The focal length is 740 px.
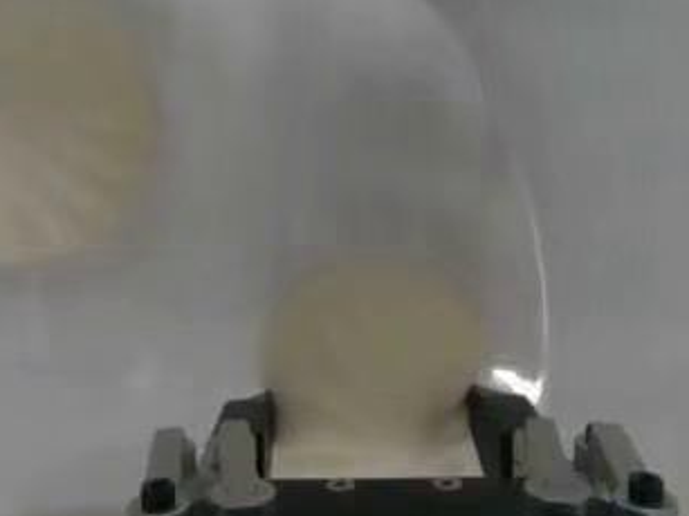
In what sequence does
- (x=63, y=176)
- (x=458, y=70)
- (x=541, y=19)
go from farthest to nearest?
(x=541, y=19) > (x=458, y=70) > (x=63, y=176)

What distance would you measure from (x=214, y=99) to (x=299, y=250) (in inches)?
2.14

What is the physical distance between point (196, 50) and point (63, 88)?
41 mm

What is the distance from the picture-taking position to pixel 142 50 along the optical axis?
216 mm

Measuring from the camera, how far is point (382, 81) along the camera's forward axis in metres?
0.232

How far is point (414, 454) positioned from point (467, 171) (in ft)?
0.303

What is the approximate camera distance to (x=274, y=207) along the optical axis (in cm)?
23.7

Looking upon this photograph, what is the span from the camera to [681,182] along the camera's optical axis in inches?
11.47

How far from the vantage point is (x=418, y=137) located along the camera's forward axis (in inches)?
9.38

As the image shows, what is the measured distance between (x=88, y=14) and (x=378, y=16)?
0.085 m

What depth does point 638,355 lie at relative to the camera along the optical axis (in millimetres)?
293

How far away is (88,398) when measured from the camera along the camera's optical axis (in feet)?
0.763

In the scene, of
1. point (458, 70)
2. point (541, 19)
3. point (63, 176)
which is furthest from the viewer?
point (541, 19)

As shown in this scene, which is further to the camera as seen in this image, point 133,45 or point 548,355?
point 548,355

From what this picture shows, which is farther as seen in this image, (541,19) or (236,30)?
(541,19)

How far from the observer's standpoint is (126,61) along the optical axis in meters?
0.215

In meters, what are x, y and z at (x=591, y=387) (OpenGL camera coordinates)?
(0.096, -0.050, -0.287)

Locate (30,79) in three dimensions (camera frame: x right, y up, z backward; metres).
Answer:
(-0.100, 0.057, -0.232)

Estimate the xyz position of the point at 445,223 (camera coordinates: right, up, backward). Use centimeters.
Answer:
(3.3, 1.2, -24.6)

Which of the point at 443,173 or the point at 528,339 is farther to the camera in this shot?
the point at 528,339

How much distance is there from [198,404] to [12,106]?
0.117 m

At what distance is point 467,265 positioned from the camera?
253 mm

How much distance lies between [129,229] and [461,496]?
5.00 inches
